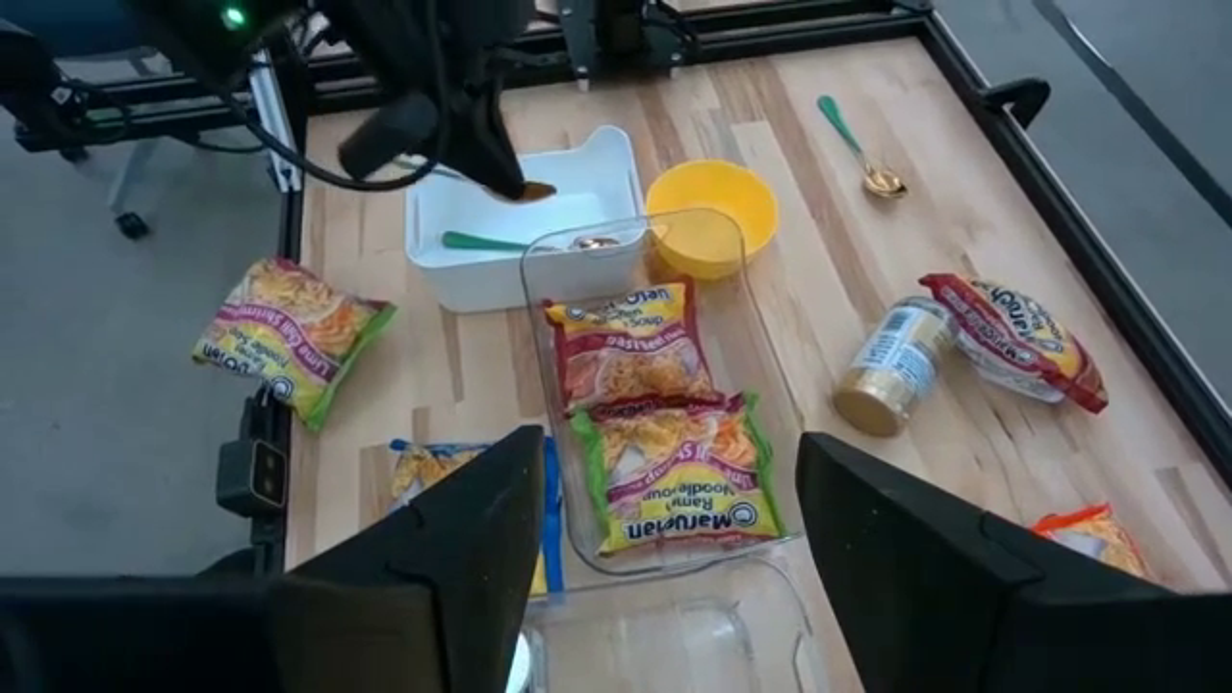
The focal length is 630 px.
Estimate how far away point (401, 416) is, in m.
0.514
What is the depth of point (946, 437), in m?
0.507
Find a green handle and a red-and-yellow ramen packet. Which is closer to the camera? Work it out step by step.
Green handle: at (828, 104), depth: about 69.7 cm
Red-and-yellow ramen packet: at (630, 357), depth: about 47.3 cm
Compare the depths: 47.3 < 69.7
Closer: red-and-yellow ramen packet
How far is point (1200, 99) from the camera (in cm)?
198.1
